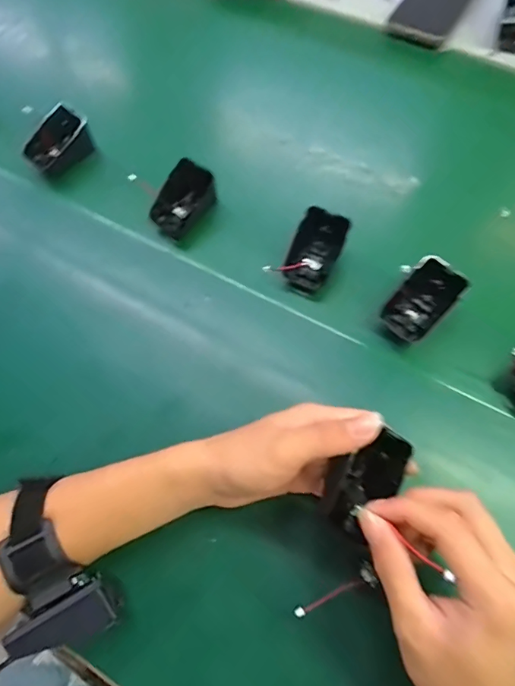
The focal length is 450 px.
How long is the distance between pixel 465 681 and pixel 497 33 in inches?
24.93

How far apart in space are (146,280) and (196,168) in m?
0.115

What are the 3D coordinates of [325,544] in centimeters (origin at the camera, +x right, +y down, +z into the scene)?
(4.8, 14.4, 32.5)

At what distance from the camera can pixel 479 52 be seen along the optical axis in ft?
1.738

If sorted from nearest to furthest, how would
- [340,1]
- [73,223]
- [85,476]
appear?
[85,476] → [73,223] → [340,1]

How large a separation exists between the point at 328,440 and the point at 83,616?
0.629ft

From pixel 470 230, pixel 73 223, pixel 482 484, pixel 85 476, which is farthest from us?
pixel 470 230

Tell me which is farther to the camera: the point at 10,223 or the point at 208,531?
the point at 10,223

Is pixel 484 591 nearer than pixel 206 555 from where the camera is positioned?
Yes

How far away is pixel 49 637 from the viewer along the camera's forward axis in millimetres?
290

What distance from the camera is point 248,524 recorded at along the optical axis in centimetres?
33.7

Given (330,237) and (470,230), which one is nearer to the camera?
(330,237)

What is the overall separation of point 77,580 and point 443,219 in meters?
0.683

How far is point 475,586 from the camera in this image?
8.77 inches

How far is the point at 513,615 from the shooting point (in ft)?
0.711

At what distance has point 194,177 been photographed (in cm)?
43.4

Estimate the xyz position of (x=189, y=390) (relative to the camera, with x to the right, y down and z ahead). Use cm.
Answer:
(-5.8, 4.0, 38.7)

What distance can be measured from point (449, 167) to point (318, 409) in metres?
0.536

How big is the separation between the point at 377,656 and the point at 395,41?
0.657 meters

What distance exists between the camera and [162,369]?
396 millimetres

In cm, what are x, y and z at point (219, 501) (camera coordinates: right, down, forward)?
(-2.6, 10.8, 31.1)

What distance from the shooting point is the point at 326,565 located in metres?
0.321

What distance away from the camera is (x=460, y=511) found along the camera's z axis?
0.819 feet
